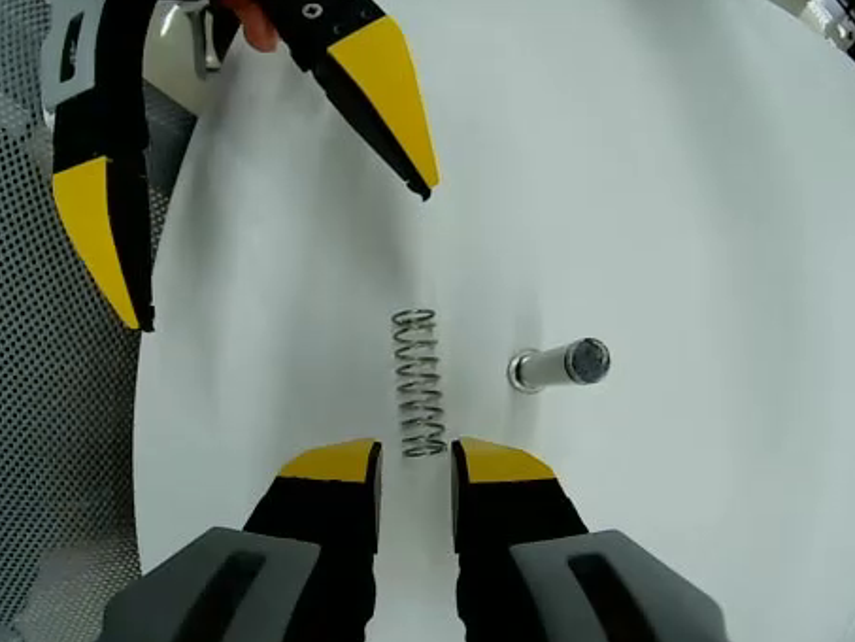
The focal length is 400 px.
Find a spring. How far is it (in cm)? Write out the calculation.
Position in the image: (414, 327)
Endpoints: (412, 309), (425, 456)
Span in pixels = √((425 - 412)² + (456 - 309)²) = 148 px
Physical span ≈ 5.4 cm
Distance from the camera = focal length · physical span / span in pixels = 400 · 5.4 / 148 = 14.6 cm
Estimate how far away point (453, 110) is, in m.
0.174
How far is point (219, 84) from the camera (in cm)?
19.4
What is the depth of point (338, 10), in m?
0.087
